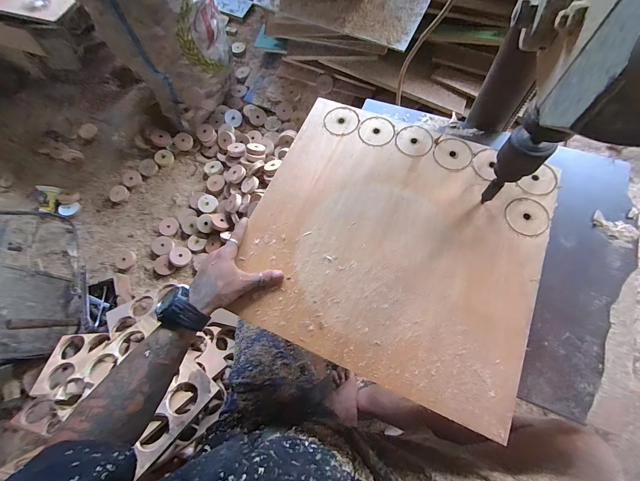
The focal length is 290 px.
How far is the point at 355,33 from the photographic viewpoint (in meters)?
0.974

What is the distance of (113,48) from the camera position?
95.6 centimetres

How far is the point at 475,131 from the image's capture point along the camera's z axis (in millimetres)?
552

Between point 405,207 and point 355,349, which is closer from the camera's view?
point 355,349

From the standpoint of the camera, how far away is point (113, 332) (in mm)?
843

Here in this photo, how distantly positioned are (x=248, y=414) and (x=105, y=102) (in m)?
1.408

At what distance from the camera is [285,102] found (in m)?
1.151

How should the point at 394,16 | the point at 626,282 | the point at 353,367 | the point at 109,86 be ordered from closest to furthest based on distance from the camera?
the point at 353,367 < the point at 626,282 < the point at 394,16 < the point at 109,86

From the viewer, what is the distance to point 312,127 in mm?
553

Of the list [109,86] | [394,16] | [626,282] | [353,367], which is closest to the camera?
[353,367]

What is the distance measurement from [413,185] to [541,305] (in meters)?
0.262

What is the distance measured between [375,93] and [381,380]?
3.623 ft

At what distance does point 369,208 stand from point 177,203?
2.775 ft

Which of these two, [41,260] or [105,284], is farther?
[41,260]

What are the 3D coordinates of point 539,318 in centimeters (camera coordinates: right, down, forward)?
(32.1, 11.4, 42.5)

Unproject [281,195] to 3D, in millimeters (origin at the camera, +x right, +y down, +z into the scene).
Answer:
(-66, -77, 499)

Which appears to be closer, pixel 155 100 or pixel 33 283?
pixel 33 283

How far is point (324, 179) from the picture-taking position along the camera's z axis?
510mm

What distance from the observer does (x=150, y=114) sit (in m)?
1.111

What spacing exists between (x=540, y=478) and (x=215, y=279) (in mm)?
528

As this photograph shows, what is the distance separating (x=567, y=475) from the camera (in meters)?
0.398

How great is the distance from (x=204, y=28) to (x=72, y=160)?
703mm

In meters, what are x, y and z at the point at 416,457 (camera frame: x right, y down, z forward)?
(0.154, 0.346, 0.465)
